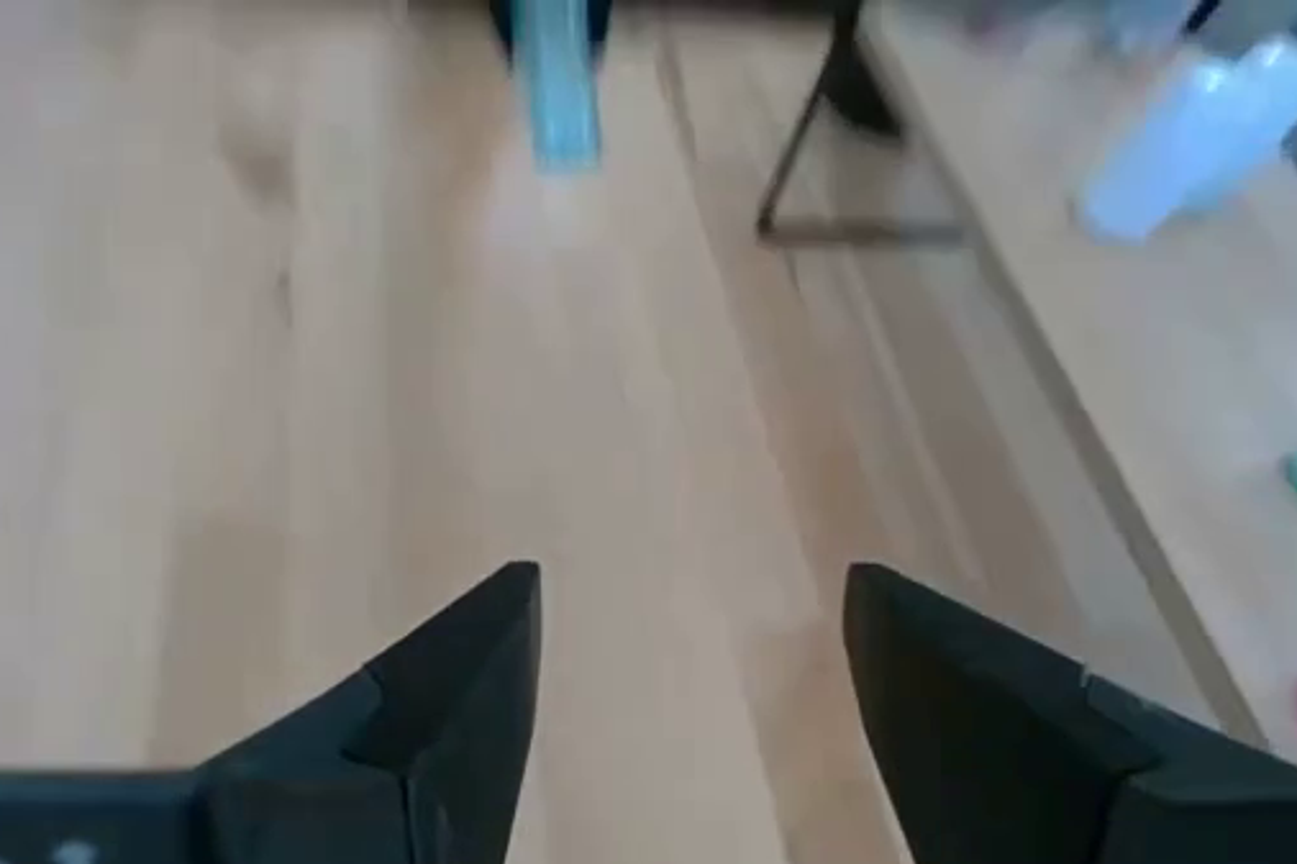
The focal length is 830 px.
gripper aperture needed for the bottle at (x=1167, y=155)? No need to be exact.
3 centimetres

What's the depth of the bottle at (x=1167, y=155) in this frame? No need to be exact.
31 centimetres

